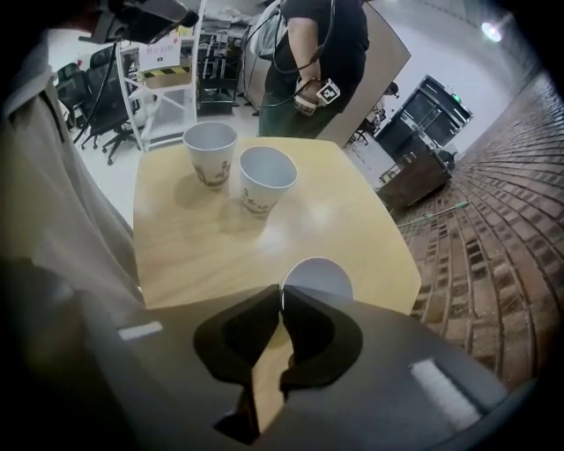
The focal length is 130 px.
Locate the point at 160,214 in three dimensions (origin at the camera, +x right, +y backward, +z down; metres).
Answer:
(-0.185, -0.163, -0.007)

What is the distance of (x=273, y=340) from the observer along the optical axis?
14.1 cm

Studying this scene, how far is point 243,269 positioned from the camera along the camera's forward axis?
174 millimetres

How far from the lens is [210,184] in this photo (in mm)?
201

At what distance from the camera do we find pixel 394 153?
3279 mm

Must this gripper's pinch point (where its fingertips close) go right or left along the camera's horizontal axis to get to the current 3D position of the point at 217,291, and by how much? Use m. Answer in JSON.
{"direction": "left", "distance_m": 0.076}

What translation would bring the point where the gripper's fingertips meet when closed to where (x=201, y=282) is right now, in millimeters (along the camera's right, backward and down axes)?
(-97, -42, 29)

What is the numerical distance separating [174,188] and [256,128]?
1.95 metres

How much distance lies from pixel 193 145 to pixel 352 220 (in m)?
0.34

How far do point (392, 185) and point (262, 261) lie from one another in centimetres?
188.7

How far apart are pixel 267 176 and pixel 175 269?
0.611 feet

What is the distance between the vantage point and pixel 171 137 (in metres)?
1.01

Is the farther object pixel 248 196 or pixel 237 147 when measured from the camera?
pixel 237 147

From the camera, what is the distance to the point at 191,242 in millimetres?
165

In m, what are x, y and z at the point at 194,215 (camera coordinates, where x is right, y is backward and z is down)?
(-0.133, -0.182, -0.006)

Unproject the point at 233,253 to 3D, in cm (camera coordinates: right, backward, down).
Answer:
(-6.7, -17.9, 4.8)

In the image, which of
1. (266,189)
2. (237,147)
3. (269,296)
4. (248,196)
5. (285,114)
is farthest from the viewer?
(285,114)

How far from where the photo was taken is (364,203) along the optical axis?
0.34 m

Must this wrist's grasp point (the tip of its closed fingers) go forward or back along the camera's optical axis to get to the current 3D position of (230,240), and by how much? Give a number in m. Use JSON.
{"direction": "forward", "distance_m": 0.079}

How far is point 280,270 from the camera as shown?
189 millimetres

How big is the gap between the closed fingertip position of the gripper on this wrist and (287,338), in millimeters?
119

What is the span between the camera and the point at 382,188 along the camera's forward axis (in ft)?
4.87

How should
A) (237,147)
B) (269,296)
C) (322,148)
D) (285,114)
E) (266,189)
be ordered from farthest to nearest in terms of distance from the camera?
(285,114) > (322,148) > (237,147) > (266,189) > (269,296)

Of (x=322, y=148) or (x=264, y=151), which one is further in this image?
(x=322, y=148)

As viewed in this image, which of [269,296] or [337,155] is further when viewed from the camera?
[337,155]

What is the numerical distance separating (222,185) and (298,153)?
0.22m

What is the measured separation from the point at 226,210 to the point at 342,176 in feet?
1.07
